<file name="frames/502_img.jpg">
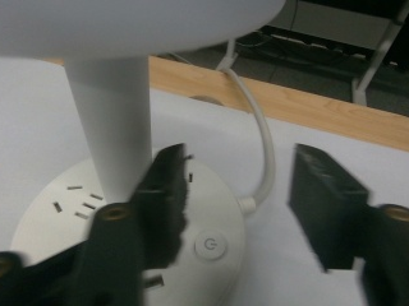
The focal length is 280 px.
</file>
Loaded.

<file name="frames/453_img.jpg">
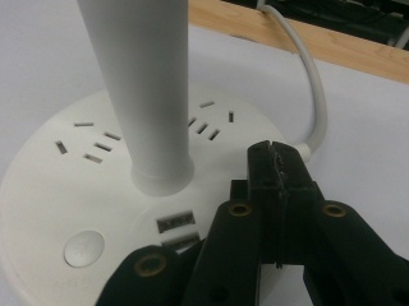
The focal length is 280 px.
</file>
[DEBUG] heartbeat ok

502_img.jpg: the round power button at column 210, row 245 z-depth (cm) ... 13.9
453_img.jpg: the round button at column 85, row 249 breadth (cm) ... 1.2
